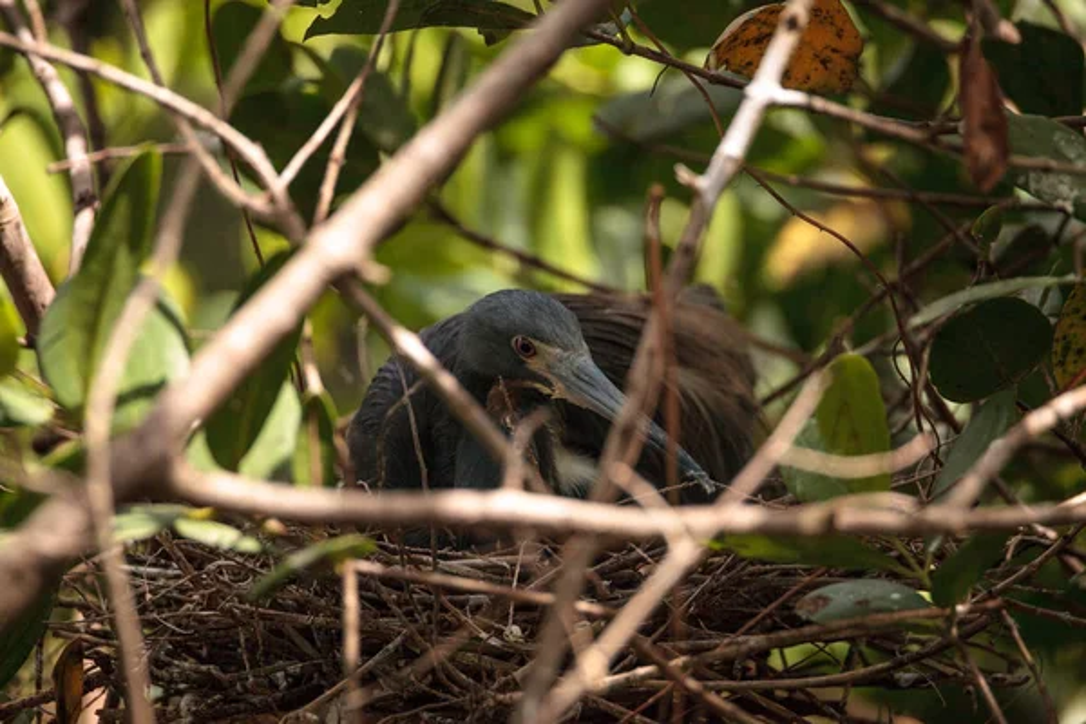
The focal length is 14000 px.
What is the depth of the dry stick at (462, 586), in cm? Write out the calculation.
Opposite edges: (347, 563), (610, 612)
Physical size ~ 13.1 cm
Apparent size = sqrt((610 - 347)**2 + (612 - 563)**2) = 268 px
Distance = focal length * physical size / apparent size = 14000 * 13.1 / 268 = 684.3 cm
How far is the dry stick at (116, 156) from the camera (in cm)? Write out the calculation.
Opposite edges: (45, 166), (184, 145)
Physical size ~ 6.8 cm
Apparent size = sqrt((184 - 45)**2 + (166 - 145)**2) = 141 px
Distance = focal length * physical size / apparent size = 14000 * 6.8 / 141 = 675.2 cm
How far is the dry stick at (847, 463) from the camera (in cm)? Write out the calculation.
Opposite edges: (778, 462), (935, 447)
Physical size ~ 7.7 cm
Apparent size = sqrt((935 - 778)**2 + (462 - 447)**2) = 158 px
Distance = focal length * physical size / apparent size = 14000 * 7.7 / 158 = 682.3 cm
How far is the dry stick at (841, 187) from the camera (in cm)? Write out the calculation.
Opposite edges: (594, 119), (1053, 208)
Physical size ~ 23.8 cm
Apparent size = sqrt((1053 - 594)**2 + (208 - 119)**2) = 468 px
Distance = focal length * physical size / apparent size = 14000 * 23.8 / 468 = 712.0 cm
